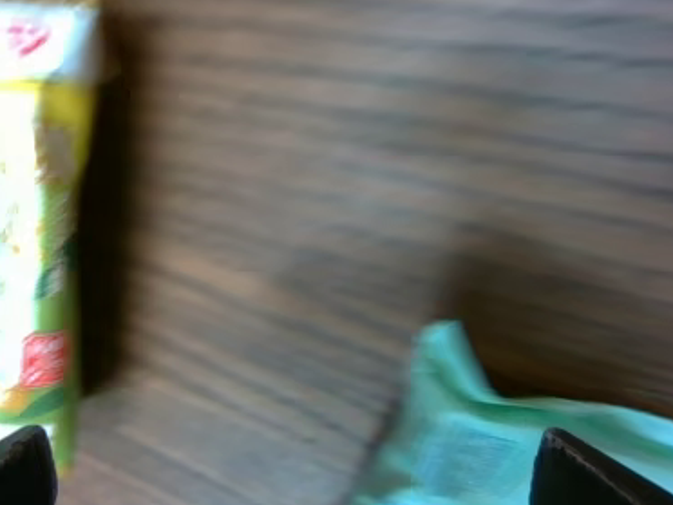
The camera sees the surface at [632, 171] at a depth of 6 inches.
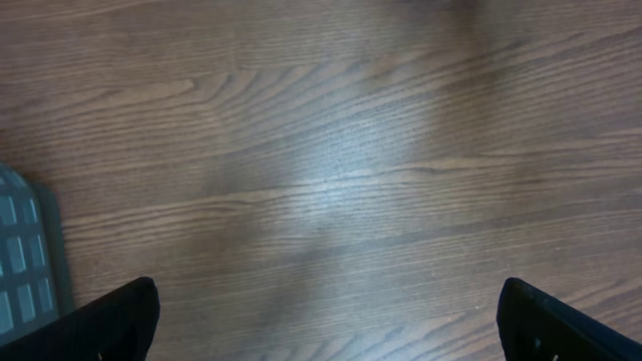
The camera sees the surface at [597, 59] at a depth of 15 inches.
